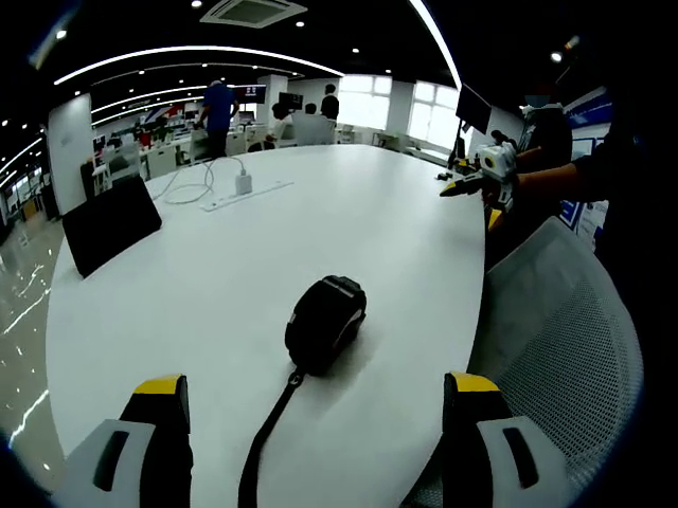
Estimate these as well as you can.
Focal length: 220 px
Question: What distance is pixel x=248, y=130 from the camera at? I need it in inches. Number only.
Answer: 131.1

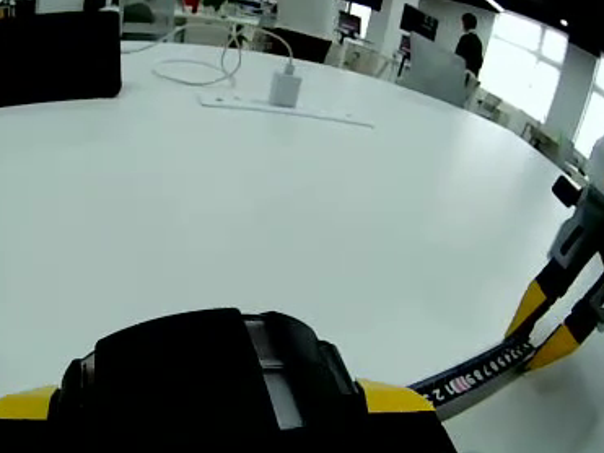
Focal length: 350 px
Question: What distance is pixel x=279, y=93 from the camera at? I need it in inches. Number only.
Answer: 19.6

